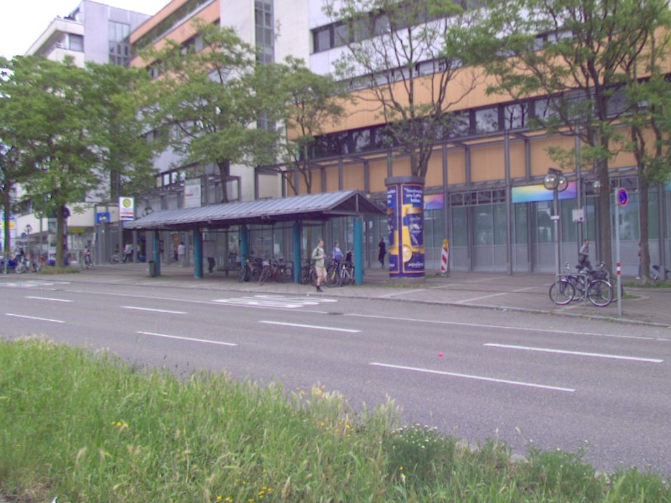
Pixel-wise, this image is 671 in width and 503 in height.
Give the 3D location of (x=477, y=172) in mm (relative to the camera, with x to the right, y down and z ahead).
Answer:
(7284, -3917, 32746)

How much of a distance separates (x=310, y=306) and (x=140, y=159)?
1999cm

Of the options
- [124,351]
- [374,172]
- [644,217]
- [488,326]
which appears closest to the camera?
[124,351]

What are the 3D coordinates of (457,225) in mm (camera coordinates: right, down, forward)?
(6386, -1297, 33590)

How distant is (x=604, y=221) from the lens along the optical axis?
23.7 m

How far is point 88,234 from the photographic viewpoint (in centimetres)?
6339

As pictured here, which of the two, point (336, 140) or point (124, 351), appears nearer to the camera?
point (124, 351)

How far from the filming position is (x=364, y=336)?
12.7 metres

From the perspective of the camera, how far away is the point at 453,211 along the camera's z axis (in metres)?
33.8

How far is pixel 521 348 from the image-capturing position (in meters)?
10.7

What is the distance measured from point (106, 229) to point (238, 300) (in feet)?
129

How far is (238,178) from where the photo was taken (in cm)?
4627

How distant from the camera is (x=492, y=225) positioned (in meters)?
32.2

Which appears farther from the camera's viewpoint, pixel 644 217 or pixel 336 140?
pixel 336 140

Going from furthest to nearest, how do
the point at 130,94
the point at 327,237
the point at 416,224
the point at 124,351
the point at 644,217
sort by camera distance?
1. the point at 130,94
2. the point at 327,237
3. the point at 644,217
4. the point at 416,224
5. the point at 124,351

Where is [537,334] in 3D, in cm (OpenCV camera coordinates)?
(409, 163, 1286)

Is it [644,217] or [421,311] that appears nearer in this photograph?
[421,311]

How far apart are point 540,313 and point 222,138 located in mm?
20069

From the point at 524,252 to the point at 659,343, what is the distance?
2016 centimetres

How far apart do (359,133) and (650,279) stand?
2017cm

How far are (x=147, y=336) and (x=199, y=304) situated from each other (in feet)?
30.1

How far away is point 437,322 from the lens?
1574cm

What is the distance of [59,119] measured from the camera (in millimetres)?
40387
